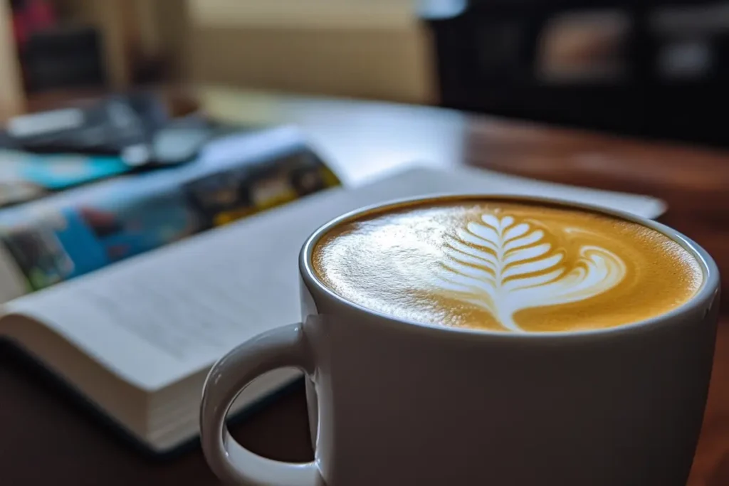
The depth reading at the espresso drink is 25.8 cm.
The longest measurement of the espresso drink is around 8.8 cm.
